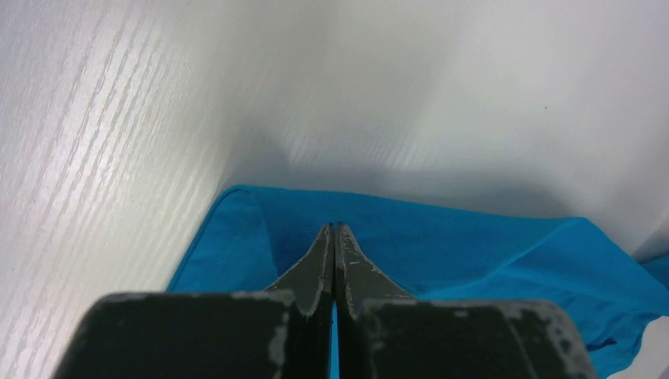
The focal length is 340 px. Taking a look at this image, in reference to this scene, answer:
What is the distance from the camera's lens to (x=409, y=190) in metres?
0.222

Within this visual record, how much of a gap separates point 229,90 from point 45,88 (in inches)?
2.73

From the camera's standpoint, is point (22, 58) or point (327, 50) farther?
point (327, 50)

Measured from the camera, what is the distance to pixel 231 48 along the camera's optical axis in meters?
0.151

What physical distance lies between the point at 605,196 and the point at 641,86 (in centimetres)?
9.8

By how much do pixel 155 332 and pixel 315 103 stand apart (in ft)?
0.510

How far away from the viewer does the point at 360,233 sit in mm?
208

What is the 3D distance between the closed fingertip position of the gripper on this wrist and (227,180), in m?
0.065

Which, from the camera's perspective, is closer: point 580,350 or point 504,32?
point 580,350

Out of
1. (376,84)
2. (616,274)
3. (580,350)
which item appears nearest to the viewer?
(580,350)

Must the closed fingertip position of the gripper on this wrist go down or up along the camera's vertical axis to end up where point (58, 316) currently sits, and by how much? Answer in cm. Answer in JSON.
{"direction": "down", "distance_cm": 4.4}

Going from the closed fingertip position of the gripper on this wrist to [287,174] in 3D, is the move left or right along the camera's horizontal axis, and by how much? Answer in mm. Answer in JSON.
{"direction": "left", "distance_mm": 26}

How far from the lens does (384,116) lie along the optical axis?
7.64 inches

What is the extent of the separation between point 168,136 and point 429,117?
0.143m

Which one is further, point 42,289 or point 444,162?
point 444,162

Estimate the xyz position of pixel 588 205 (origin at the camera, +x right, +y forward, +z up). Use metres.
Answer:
(0.227, 0.310, -0.013)

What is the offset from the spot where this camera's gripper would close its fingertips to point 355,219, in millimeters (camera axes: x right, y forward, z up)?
(11, 56, 2)

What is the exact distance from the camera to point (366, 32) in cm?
17.2

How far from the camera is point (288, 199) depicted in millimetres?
185

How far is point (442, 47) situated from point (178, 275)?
19.1 centimetres

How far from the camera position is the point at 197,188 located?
170 mm

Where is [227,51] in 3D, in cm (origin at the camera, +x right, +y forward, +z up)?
(-5.0, 15.1, 6.2)

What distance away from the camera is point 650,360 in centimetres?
55.2

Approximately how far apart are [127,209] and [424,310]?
16.8 cm

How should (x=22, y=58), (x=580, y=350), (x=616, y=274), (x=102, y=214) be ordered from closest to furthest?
(x=580, y=350) < (x=22, y=58) < (x=102, y=214) < (x=616, y=274)

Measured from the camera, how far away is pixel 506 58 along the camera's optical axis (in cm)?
21.1

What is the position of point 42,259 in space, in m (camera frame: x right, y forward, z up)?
(-0.137, 0.155, -0.031)
